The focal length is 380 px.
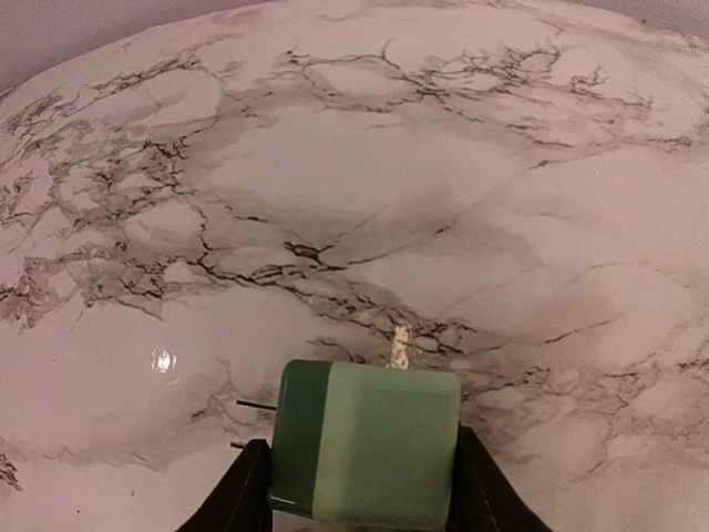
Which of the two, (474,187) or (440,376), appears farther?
(474,187)

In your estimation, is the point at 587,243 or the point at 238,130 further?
the point at 238,130

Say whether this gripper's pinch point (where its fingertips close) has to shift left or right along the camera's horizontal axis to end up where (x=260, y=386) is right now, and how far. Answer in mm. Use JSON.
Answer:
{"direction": "left", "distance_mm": 29}

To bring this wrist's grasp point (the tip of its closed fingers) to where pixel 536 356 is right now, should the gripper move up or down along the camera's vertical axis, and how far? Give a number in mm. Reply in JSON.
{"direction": "up", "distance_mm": 23}

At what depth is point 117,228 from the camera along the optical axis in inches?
6.21

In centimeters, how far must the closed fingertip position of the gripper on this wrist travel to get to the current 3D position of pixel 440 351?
4.3

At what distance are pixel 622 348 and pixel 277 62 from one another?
20.6 centimetres

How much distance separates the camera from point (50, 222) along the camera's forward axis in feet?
0.563

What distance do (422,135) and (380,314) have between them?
76mm

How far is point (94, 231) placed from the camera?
6.32 inches

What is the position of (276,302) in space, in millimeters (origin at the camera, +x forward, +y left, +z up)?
(130, 24, -13)

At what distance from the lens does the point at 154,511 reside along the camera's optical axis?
104 mm

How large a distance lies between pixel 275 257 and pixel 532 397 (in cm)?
9.9

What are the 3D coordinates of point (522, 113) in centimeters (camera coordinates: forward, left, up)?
(14.6, -7.7, 6.5)

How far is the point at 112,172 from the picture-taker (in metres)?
0.175

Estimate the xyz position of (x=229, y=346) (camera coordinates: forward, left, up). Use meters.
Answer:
(0.126, 0.040, -0.029)

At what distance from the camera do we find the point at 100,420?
4.77 inches

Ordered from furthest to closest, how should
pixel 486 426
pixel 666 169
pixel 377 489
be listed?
pixel 666 169
pixel 486 426
pixel 377 489

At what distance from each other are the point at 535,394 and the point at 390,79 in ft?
0.480

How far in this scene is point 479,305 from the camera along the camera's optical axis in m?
0.118

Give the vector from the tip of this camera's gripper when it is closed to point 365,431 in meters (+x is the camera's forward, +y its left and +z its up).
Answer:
(-0.011, -0.003, 0.013)

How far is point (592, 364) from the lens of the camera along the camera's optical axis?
0.103 m

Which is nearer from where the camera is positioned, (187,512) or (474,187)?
(187,512)

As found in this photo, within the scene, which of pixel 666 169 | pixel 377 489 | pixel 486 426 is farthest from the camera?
pixel 666 169

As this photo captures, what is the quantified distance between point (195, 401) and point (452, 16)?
23.0 cm

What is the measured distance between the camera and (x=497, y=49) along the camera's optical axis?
6.54 inches

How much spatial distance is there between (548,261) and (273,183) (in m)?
0.109
